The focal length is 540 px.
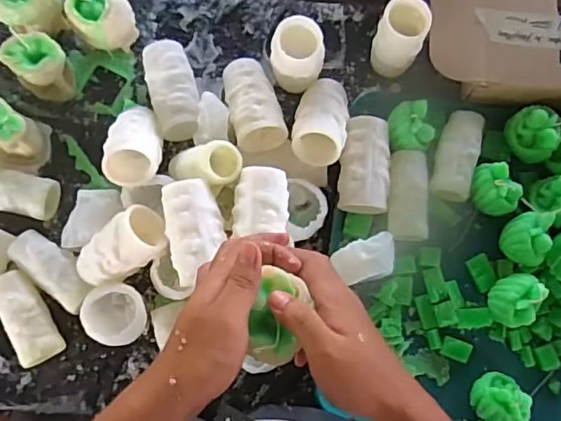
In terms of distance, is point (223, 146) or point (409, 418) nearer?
point (409, 418)

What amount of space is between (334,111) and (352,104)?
8.1 cm

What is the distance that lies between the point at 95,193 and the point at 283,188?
0.777 feet

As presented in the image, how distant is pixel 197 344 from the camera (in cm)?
34.9

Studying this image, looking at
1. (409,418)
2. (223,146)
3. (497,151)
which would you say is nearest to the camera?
(409,418)

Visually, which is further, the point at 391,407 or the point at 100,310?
the point at 100,310

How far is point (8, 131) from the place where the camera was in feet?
2.179

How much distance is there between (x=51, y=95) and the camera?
2.449 ft

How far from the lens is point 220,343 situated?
0.347 m

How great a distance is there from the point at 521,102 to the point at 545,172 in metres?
0.098

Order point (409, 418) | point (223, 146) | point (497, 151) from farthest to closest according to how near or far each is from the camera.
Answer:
1. point (497, 151)
2. point (223, 146)
3. point (409, 418)

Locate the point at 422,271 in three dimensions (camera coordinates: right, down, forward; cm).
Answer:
(18.4, 7.9, 67.9)

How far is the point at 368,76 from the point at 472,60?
147mm

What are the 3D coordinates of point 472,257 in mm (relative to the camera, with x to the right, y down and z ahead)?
(251, 62, 682)

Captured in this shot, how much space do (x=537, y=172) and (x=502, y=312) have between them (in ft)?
0.650

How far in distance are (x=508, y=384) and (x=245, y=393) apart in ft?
1.092

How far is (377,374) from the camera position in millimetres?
363

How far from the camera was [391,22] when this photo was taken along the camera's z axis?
26.22 inches

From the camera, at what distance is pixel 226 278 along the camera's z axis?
37.9 centimetres

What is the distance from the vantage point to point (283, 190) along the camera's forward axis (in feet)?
2.085

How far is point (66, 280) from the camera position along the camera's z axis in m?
0.658

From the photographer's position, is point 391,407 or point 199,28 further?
point 199,28

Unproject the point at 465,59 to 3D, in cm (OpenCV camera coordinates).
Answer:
(23.3, -18.8, 67.3)
